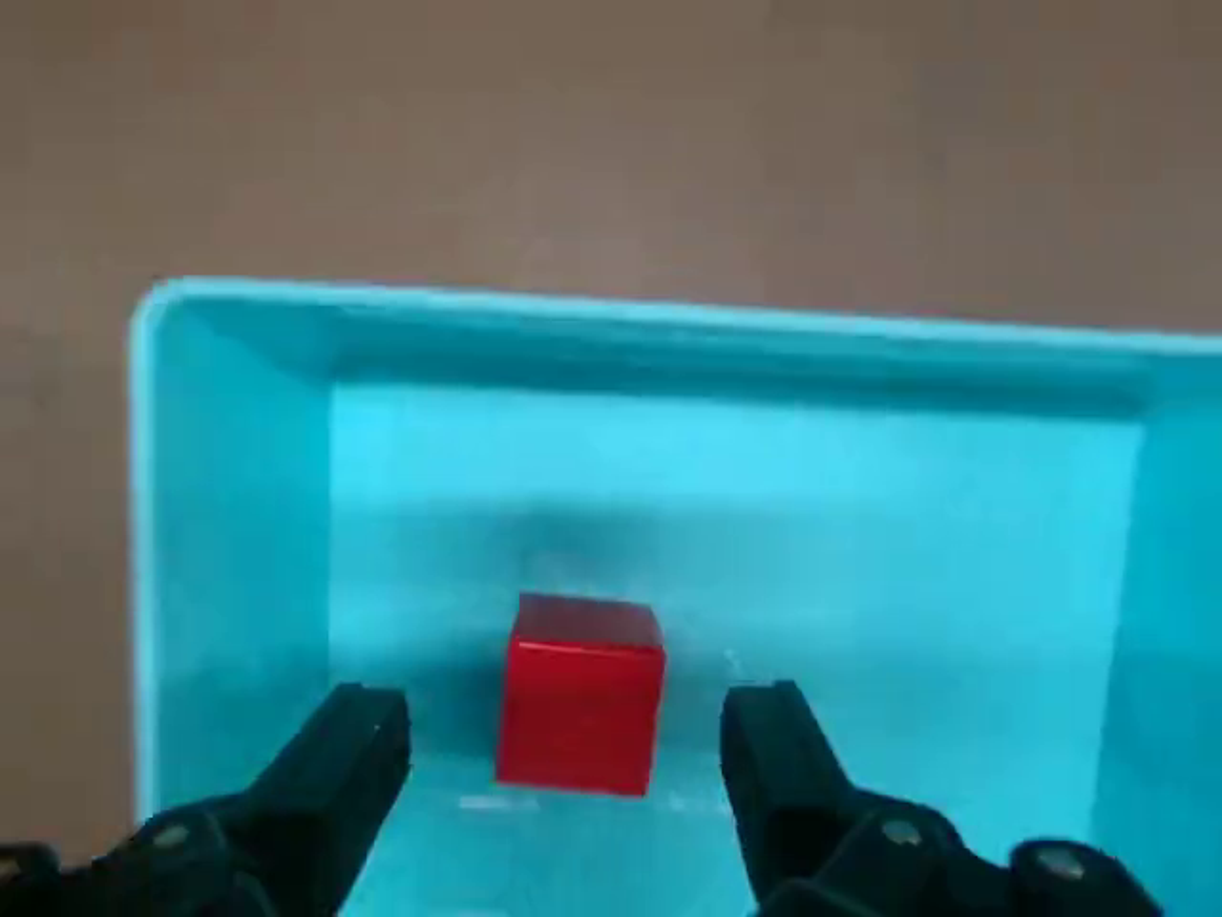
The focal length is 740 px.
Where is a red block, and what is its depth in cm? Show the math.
Position in the image: (583, 694)
Opposite edges: (502, 687), (660, 703)
Size in the image = √((660 - 502)² + (703 - 687)²) = 159 px
Real size ≈ 4.4 cm
Distance = focal length × real size / size in the image = 740 × 4.4 / 159 = 20.5 cm
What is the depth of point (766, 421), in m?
0.272
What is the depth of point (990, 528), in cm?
27.8
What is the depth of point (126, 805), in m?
0.278
